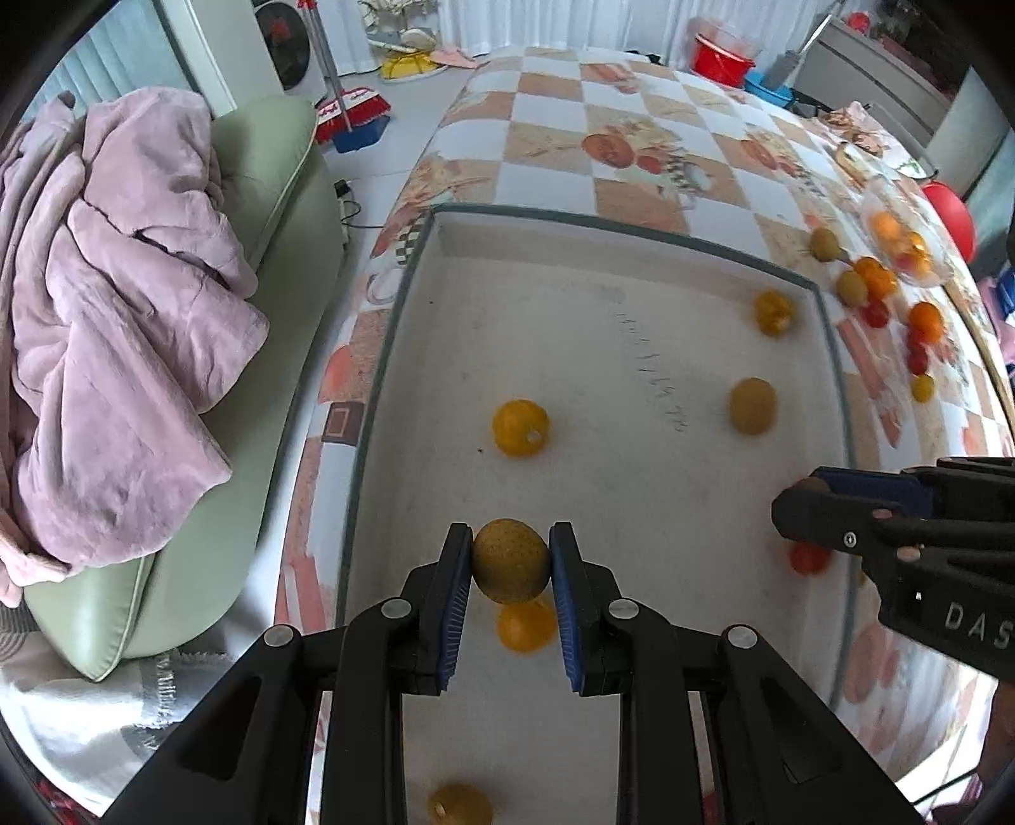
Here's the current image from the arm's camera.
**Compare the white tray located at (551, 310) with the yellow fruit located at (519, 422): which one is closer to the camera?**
yellow fruit

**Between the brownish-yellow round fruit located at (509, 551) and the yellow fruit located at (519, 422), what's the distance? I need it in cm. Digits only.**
5.0

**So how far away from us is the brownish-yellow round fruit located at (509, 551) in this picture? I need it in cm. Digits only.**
11.0

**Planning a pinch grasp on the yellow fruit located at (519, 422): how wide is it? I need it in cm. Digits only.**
2.1

